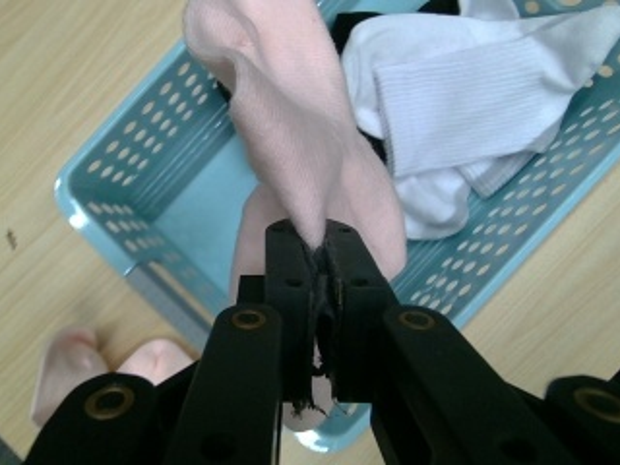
Q1. Estimate the true distance between the blue plastic basket at (115, 214) and the white sock at (467, 92). Measure in metres.
A1. 0.232

Q2. How far back from the lens is the white sock at (467, 92)? Measure in metres.
A2. 0.273

Q3. Which is at a greater distance from the camera, point (578, 283) or the blue plastic basket at (115, 214)?
A3. point (578, 283)

Q4. For my depth test, please say which of point (371, 316) and point (611, 66) is the farther object.
A4. point (611, 66)

Q5. What is the distance between point (578, 283) and point (216, 157), measured point to point? Measure in metres.
A5. 0.275

